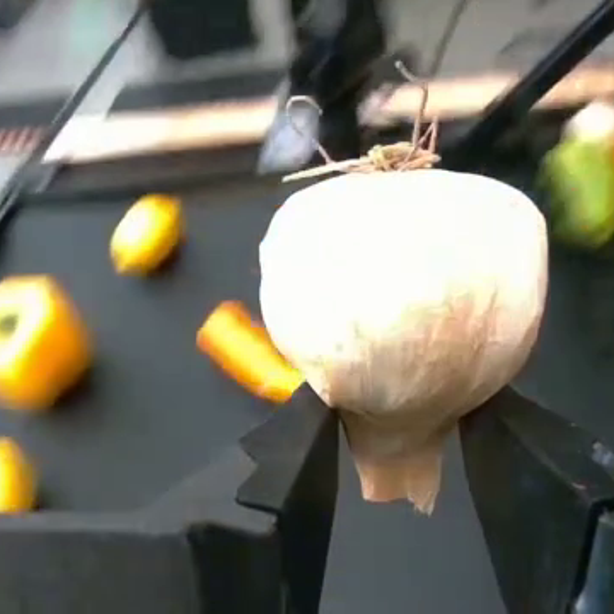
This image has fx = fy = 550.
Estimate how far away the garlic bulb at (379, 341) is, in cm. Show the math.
True span ≈ 3.9 cm
Opposite edges: (275, 341), (534, 341)
Span in the image = 534 − 275 = 259 px
Distance from the camera = focal length × true span ÷ span in the image = 550 × 3.9 ÷ 259 = 8.3 cm
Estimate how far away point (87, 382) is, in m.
0.439
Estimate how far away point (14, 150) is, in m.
2.754
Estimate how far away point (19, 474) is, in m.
0.353
